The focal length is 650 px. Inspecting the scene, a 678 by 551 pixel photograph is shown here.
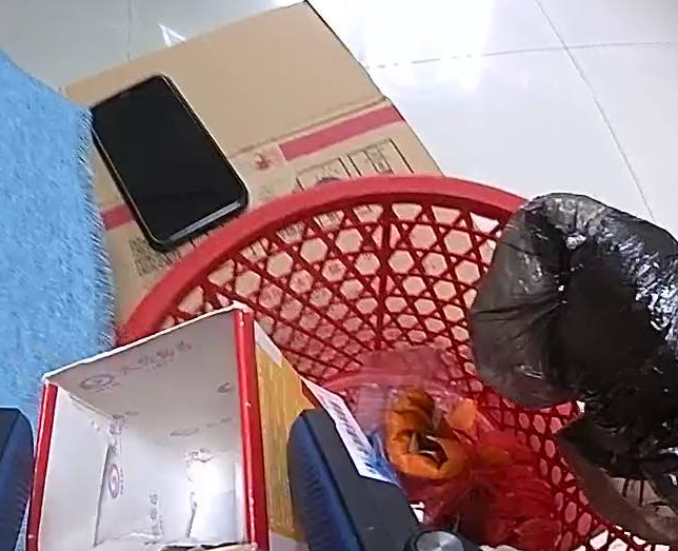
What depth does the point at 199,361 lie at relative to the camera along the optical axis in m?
0.119

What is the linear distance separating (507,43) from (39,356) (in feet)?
3.572

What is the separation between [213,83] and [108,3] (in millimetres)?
904

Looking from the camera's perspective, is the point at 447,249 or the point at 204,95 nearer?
the point at 447,249

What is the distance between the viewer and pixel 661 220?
919 millimetres

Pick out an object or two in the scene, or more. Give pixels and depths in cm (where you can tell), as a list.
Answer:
- cardboard box (314, 85): 47.2 cm
- red mesh basket (377, 233)
- black phone (166, 159): 42.7 cm

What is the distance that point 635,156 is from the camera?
97.4 centimetres

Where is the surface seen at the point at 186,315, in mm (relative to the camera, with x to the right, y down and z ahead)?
(-61, 16, 256)

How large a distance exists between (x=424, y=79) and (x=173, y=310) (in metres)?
0.903

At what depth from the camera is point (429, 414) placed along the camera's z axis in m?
0.283

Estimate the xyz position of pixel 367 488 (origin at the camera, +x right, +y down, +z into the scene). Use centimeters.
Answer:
(0.6, 3.3, 9.7)

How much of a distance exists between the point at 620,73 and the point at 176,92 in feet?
2.996

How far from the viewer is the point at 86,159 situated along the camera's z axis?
0.249 meters

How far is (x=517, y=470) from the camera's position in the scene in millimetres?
294

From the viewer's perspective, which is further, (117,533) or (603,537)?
(603,537)

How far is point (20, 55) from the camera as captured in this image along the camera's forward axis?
1.123 m

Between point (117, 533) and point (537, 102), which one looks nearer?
point (117, 533)

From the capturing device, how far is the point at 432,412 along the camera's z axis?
28.4cm
